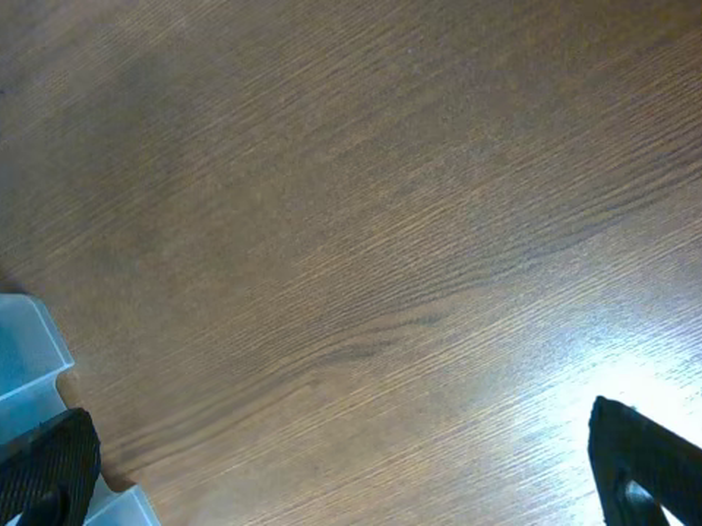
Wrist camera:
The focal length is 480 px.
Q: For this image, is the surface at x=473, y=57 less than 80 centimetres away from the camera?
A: Yes
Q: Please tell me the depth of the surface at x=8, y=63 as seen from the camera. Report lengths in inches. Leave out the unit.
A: 13.7
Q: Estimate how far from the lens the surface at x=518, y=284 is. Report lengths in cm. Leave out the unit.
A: 32.6
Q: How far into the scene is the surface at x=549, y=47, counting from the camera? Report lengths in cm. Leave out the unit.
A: 32.4
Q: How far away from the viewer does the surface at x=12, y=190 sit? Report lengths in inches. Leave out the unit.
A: 13.7
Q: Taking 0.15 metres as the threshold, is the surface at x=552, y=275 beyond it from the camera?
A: Yes
